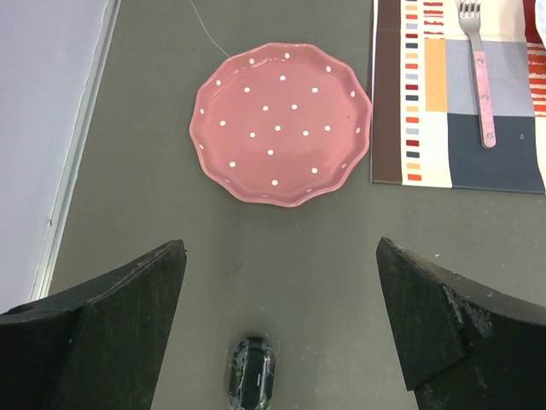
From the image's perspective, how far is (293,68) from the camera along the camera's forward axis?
390 mm

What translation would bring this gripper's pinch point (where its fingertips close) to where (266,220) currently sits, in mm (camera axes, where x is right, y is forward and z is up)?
(-12, 208, 3)

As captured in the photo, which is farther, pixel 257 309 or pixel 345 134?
pixel 345 134

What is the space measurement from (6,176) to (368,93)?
40.7cm

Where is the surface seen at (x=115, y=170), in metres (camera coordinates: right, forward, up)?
(-0.189, 0.387, 0.041)

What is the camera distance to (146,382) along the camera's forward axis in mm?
110

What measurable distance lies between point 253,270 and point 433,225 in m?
0.191

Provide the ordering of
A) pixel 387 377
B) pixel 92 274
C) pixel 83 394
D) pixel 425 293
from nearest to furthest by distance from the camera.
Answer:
pixel 83 394, pixel 425 293, pixel 387 377, pixel 92 274

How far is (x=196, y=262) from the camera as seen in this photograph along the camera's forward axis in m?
0.351

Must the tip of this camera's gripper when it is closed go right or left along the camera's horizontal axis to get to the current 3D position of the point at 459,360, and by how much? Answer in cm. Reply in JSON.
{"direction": "right", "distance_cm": 4.4}

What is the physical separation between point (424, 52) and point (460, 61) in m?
0.042

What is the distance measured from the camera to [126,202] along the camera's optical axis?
0.375 metres

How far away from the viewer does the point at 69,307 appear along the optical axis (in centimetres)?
7.7

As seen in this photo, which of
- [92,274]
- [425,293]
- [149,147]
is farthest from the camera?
[149,147]

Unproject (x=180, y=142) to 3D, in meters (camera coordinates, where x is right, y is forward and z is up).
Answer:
(-0.113, 0.389, 0.074)

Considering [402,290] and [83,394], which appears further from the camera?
[402,290]

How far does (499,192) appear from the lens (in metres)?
0.345

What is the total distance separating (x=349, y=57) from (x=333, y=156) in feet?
0.443

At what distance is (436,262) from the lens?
0.333 meters

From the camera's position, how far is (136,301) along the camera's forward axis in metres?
0.102

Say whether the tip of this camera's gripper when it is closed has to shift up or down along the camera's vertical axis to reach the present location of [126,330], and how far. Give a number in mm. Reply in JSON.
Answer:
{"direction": "down", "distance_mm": 17}

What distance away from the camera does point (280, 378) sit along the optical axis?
0.317m

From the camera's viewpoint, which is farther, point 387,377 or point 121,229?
point 121,229

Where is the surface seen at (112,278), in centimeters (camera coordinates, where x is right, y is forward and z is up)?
(-5.0, 10.1, -2.2)

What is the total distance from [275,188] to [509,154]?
9.96 inches

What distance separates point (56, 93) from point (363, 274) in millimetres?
423

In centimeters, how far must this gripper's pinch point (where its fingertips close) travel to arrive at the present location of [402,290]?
5.5
